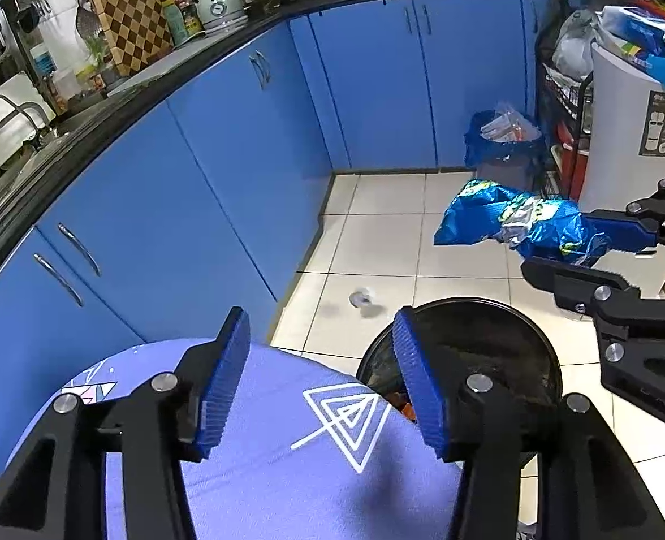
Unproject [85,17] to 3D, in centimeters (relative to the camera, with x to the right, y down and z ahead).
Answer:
(-82.5, -81.4, 70.4)

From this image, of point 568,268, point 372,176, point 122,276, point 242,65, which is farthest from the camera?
point 372,176

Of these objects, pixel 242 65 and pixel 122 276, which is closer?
pixel 122 276

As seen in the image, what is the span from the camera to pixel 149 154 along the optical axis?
0.56 meters

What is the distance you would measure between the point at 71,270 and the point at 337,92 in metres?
1.12

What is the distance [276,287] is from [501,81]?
1047mm

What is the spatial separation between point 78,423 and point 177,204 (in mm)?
666

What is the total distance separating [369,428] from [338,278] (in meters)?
0.91

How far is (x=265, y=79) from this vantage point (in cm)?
88.2

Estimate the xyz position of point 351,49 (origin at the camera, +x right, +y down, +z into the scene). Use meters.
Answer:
(0.073, -0.768, 1.047)

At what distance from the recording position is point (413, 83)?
1.10 metres

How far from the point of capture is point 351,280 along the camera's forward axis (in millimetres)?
1139

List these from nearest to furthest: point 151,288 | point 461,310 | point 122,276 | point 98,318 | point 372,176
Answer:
1. point 461,310
2. point 98,318
3. point 122,276
4. point 151,288
5. point 372,176

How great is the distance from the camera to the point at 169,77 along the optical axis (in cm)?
57.5

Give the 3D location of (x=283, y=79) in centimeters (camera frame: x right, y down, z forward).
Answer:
(-15.7, -61.6, 100.5)

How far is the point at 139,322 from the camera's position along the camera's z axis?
1.856ft

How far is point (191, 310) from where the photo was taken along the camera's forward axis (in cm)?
70.6

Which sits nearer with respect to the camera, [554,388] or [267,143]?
[554,388]

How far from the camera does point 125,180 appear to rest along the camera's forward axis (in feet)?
1.69

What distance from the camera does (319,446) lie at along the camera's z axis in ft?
0.83

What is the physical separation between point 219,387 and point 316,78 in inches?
52.01

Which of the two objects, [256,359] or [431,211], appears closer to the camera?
[256,359]

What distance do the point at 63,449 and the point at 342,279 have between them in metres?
1.11
